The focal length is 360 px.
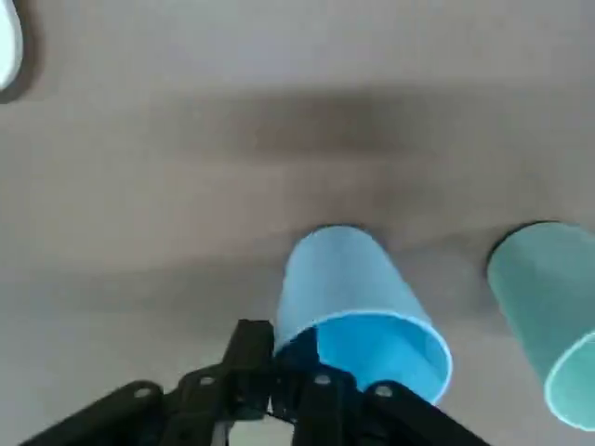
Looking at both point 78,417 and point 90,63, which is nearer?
point 78,417

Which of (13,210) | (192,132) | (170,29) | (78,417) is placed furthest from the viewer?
(13,210)

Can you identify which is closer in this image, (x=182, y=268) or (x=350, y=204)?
(x=350, y=204)

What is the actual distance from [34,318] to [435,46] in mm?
289

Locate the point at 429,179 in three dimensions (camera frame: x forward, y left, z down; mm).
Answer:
(190, -69, -25)

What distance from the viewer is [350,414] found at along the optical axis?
9.5 cm

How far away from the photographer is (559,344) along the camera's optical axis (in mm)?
142

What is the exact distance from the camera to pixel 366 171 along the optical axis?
0.616ft

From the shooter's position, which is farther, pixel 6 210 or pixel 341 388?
pixel 6 210

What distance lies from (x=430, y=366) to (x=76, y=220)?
0.200m

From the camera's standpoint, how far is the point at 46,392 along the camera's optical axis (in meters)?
0.275

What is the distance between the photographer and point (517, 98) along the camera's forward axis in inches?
6.67

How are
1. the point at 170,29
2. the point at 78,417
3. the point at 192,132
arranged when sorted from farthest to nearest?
the point at 192,132 > the point at 170,29 > the point at 78,417

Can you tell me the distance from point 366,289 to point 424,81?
102 mm

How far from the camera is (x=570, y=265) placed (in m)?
0.163

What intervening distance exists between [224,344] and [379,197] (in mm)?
146

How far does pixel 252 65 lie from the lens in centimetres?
16.4

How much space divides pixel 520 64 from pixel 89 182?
22.1 centimetres

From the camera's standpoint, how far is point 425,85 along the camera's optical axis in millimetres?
167

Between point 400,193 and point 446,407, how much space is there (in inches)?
7.56

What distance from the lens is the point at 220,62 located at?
6.44 inches

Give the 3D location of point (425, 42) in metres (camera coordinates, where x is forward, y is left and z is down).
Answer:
(0.159, -0.056, -0.082)

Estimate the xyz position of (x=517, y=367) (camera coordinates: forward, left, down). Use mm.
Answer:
(258, -157, 102)
